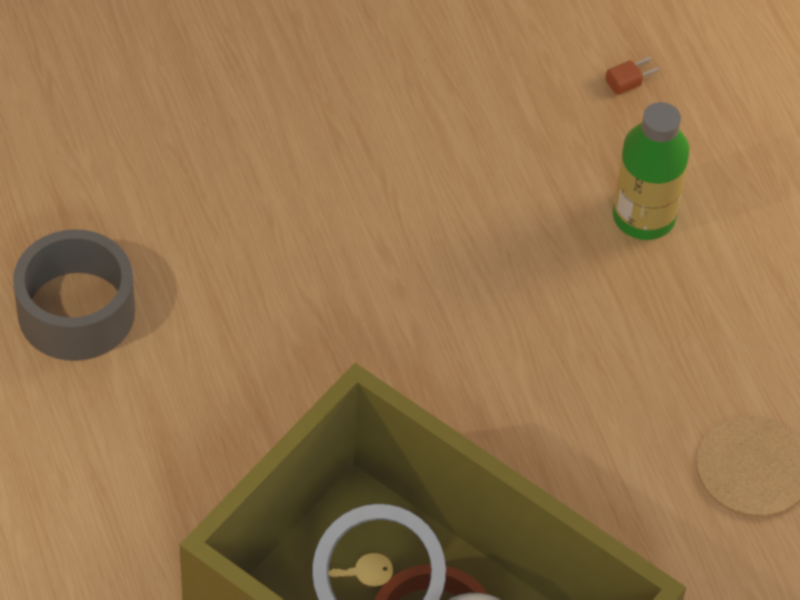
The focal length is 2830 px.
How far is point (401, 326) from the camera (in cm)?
226.6
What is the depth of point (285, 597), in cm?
212.0
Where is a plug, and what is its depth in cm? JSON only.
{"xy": [627, 76], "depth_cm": 240.0}
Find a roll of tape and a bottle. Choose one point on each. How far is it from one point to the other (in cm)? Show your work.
Roll of tape: pixel (71, 260), depth ≈ 226.9 cm
Bottle: pixel (651, 174), depth ≈ 225.0 cm
Offset across the image ≈ 46.8 cm
Depth offset = 226.9 - 225.0 = 1.9 cm
Straight-line distance = √(offset across the image² + depth offset²) = √(46.8² + 1.9²) = 46.8 cm
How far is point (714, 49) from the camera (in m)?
2.441
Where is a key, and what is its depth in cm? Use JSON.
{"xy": [368, 571], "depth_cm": 213.1}
